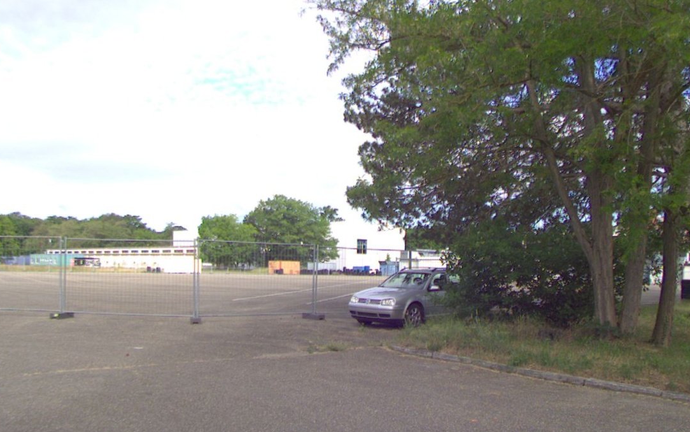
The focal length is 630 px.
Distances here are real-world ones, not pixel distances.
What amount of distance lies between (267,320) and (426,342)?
5.77 metres

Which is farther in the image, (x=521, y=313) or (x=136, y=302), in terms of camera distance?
(x=136, y=302)

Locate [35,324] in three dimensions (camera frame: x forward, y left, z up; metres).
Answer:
(13.71, 6.97, -2.33)

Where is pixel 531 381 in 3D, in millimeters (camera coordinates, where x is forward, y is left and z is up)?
(8608, -2540, -2170)

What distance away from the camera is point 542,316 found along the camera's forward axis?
12.7 m

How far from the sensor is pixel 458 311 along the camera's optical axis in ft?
45.9

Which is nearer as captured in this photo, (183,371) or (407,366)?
(183,371)

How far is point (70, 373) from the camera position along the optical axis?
25.9ft

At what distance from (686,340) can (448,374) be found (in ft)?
19.3

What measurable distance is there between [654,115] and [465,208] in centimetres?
958

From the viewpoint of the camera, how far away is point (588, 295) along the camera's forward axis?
41.9ft

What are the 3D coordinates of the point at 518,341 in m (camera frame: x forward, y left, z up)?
(10.92, -2.97, -2.08)

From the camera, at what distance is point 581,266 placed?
40.3ft

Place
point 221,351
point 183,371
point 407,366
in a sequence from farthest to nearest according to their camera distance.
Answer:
point 221,351, point 407,366, point 183,371

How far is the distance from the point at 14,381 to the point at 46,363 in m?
1.37

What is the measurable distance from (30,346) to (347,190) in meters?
6.70

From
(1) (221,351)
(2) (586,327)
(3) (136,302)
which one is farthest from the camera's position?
(3) (136,302)

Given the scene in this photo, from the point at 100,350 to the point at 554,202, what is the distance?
10511 millimetres

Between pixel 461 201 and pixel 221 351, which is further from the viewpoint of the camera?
pixel 461 201

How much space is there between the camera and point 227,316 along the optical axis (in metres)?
16.7

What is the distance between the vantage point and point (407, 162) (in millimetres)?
12200

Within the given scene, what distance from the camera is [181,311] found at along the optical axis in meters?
17.9

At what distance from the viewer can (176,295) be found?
26339mm
